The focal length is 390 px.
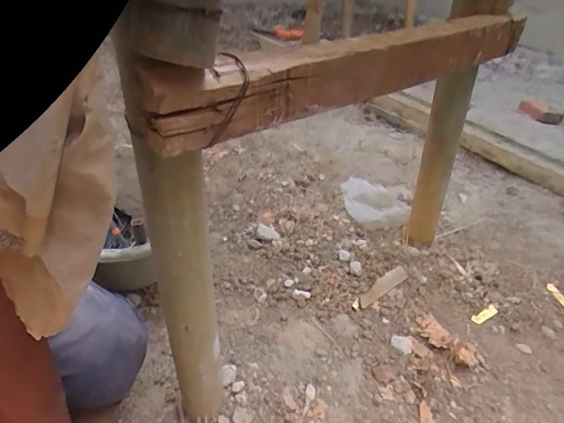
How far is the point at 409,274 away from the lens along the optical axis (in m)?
0.741

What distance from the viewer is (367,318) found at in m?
0.651

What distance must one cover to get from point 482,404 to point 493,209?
1.669 ft

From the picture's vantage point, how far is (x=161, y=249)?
0.372 m

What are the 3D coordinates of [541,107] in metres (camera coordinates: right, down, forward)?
(0.878, -0.350, 1.301)

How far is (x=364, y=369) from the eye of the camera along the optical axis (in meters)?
0.588

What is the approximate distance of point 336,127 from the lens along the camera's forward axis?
4.042 feet

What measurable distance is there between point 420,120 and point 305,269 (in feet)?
2.223

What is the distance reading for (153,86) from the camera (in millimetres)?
243

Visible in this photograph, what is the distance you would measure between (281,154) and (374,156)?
0.844 ft

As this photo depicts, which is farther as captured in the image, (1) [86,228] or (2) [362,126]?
(2) [362,126]

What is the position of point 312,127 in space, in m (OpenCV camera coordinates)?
(0.093, -0.254, 1.169)

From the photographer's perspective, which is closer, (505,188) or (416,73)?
(416,73)

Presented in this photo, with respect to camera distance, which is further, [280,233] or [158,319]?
[280,233]

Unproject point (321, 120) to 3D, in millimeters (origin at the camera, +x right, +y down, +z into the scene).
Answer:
(127, -296, 1245)

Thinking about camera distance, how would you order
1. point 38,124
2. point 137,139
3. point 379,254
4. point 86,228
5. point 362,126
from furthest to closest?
point 362,126 > point 379,254 > point 137,139 > point 86,228 > point 38,124

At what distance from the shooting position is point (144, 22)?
0.741ft

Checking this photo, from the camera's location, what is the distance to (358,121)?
1.298 meters

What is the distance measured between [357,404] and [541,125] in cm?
129.5

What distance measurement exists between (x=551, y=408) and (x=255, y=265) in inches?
20.12

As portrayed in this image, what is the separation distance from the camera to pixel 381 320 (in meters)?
0.645

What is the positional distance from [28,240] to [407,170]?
0.934 meters

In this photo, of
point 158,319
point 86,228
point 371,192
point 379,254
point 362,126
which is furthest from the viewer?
point 362,126
